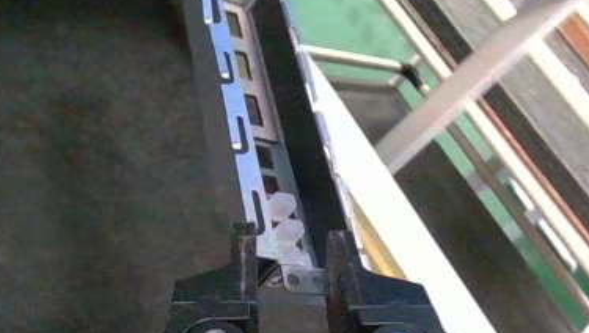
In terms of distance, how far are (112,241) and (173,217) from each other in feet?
0.131

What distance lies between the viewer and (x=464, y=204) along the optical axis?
156.5cm

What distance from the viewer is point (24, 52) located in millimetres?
318

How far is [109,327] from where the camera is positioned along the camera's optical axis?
26.3 cm

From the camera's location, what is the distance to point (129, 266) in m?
0.288

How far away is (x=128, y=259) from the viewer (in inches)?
11.38

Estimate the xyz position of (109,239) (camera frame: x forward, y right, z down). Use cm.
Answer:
(28.8, -8.0, 3.1)

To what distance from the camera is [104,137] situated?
0.324m

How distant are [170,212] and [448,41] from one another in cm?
86.7

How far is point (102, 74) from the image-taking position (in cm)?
34.8

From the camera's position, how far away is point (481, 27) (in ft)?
3.839

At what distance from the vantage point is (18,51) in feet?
1.037

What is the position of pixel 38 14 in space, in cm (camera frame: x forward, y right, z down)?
(33.8, -12.6, -7.4)

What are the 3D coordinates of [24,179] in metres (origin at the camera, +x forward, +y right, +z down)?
(0.277, -0.111, 0.006)

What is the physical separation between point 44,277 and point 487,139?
2.671 feet
